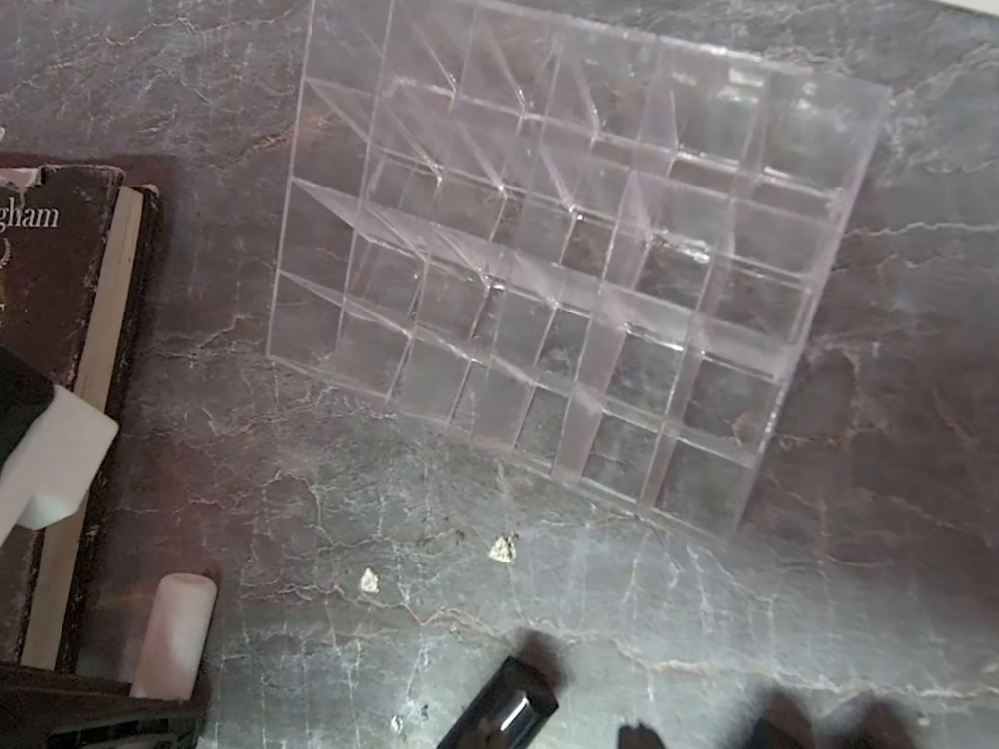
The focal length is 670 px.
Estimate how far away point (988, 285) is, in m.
0.192
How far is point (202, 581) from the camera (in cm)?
23.9
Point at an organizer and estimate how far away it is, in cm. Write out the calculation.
Position in the image: (572, 197)
Opposite edges: (288, 190), (812, 314)
Apparent size = √((812 − 288)² + (314 − 190)²) = 538 px
Actual size ≈ 19.3 cm
Distance from the camera = focal length × actual size / apparent size = 670 × 19.3 / 538 = 24.0 cm
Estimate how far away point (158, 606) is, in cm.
23.6
